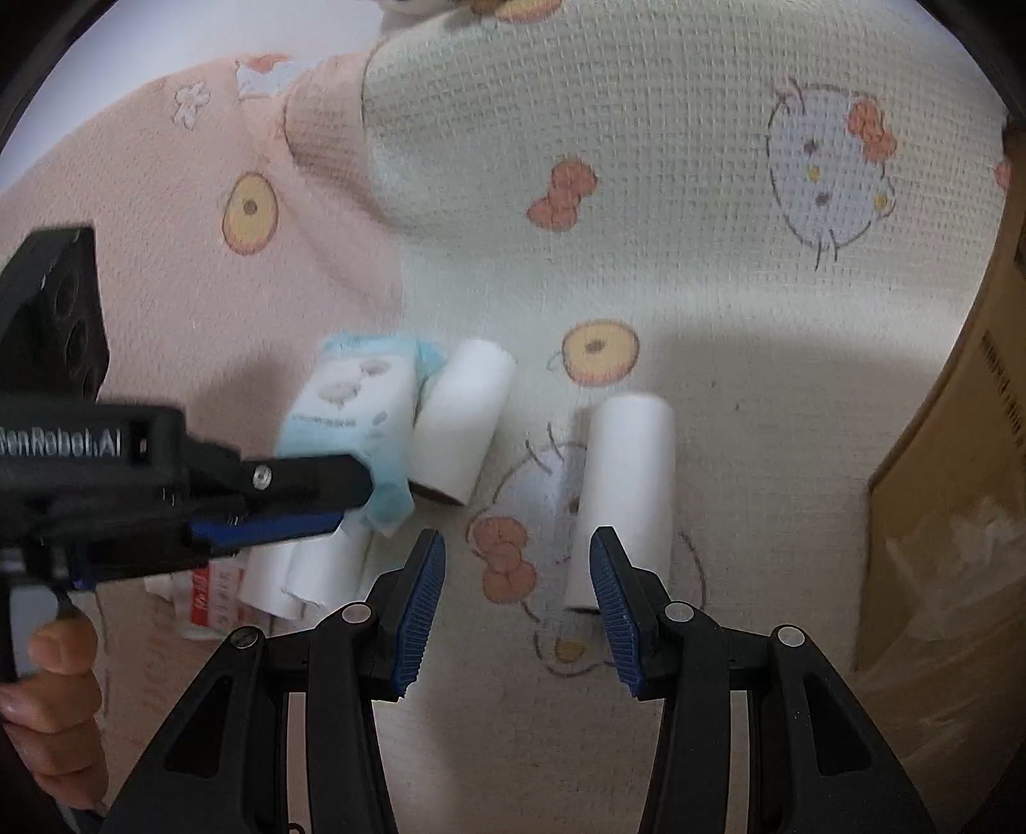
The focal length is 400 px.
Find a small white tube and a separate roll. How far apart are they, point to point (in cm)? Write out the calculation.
Small white tube: pixel (326, 568), depth: about 19.6 cm
Separate roll: pixel (457, 421), depth: about 21.5 cm
Offset in the image plane: about 11.2 cm
Depth offset = 21.5 - 19.6 = 1.9 cm
Distance = sqrt(offset in the image plane^2 + depth offset^2) = sqrt(11.2^2 + 1.9^2) = 11.4 cm
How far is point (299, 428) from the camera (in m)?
0.181
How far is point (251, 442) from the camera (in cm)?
24.5
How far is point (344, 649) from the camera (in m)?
0.071
